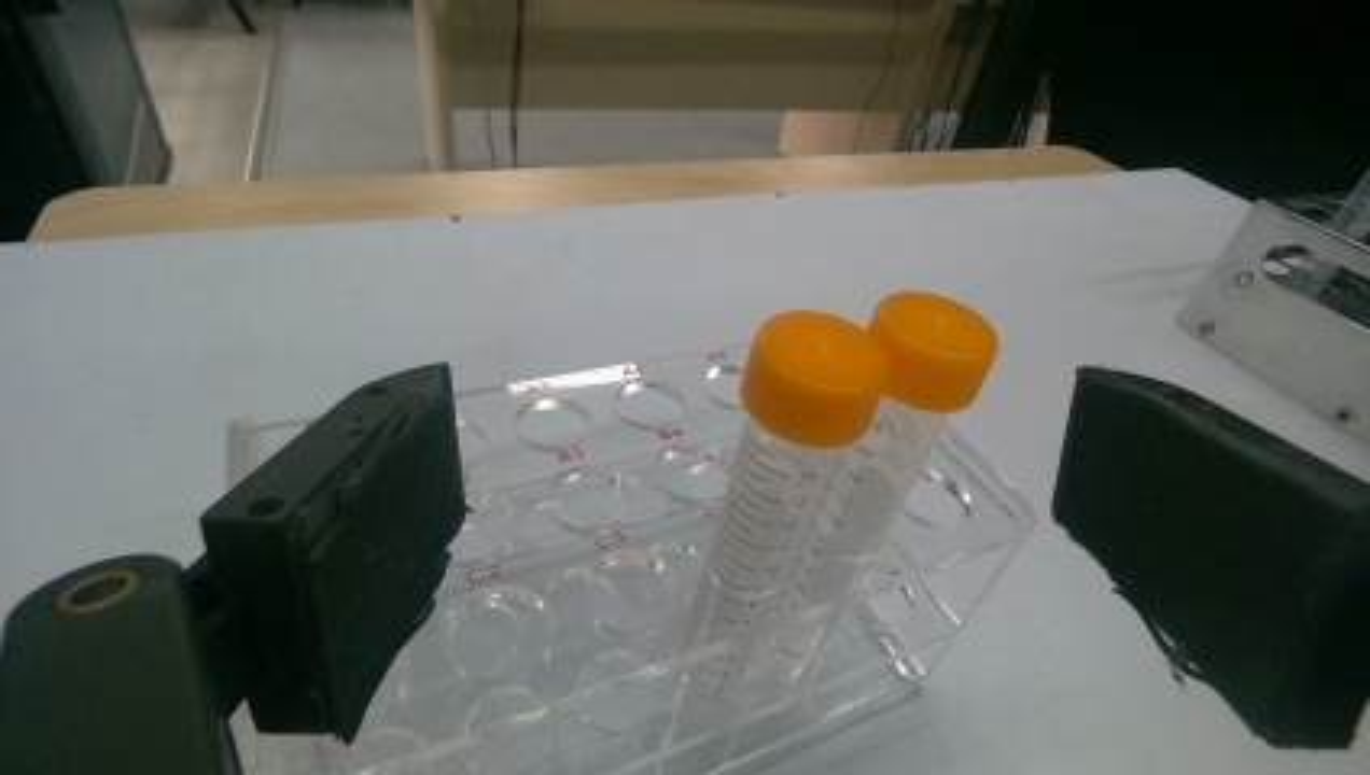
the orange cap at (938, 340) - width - 1.9 centimeters
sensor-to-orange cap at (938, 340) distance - 11.1 centimeters
